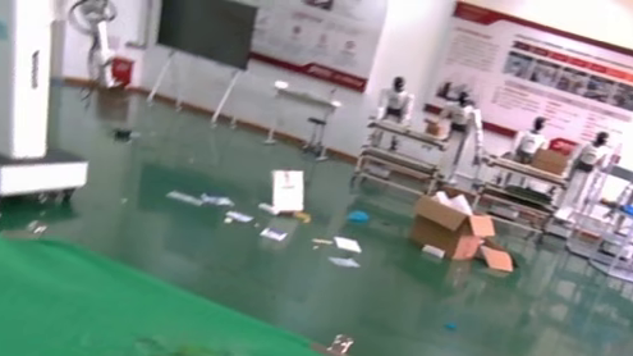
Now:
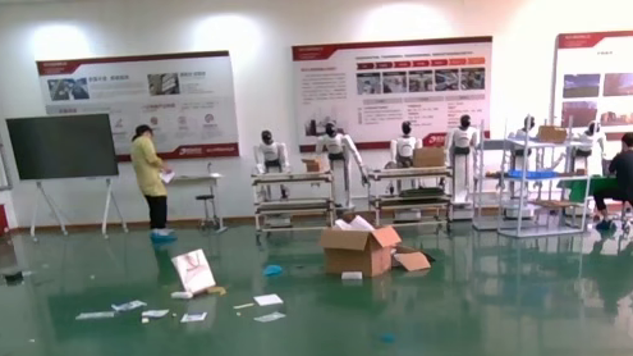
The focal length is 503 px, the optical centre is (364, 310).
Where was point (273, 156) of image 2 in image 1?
[396, 105]
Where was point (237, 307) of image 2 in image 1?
[316, 241]
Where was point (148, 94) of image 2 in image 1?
[301, 1]
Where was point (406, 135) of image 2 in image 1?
[535, 130]
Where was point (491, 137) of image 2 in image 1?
[620, 164]
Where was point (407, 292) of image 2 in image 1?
[474, 286]
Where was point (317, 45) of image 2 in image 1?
[483, 8]
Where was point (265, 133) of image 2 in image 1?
[398, 80]
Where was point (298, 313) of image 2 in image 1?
[370, 267]
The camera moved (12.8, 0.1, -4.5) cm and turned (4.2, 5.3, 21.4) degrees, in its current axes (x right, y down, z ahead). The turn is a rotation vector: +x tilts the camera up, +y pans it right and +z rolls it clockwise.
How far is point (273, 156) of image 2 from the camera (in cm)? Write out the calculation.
Match in image 1: (396, 105)
Lens distortion: small
Without the rotation = (396, 105) rotated by (-4.2, -5.3, -21.4) degrees = (282, 156)
Parallax in x = 282 − 273 = 9 px, too small to triangulate
Depth by eye ≈ 673.0 cm
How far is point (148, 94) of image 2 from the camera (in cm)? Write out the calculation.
Match in image 1: (301, 1)
Lens distortion: small
Without the rotation = (301, 1) rotated by (-4.2, -5.3, -21.4) degrees = (156, 93)
Parallax in x = 156 − 148 = 8 px, too small to triangulate
Depth by eye ≈ 638.4 cm
